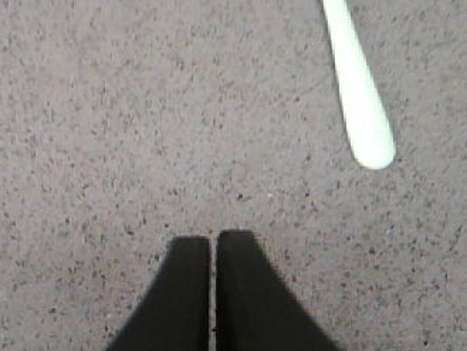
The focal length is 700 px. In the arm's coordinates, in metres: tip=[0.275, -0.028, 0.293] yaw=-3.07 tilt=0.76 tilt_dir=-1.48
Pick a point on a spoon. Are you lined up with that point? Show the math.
Spoon: at (339, 34)
Spot straight below the gripper: (205, 345)
Offset right in the image ~ 0.070 m
Offset up in the image ~ 0.156 m
Image right, in the arm's axes = (cos(yaw), sin(yaw)) = (cos(-3.07), sin(-3.07)) = (-0.997, -0.072)
Image up, in the arm's axes = (-sin(yaw), cos(yaw)) = (0.072, -0.997)
Move = offset right * image right + offset up * image up = 0.070 * (-0.997, -0.072) + 0.156 * (0.072, -0.997) = (-0.059, -0.161) m
Target = tip + move = (0.275, -0.028) + (-0.059, -0.161) = (0.216, -0.189) m
Distance to move = sqrt((-0.059)**2 + (-0.161)**2) = 0.171 m
Lined up (within 0.02 m)? 0.171 >= 0.02, so no
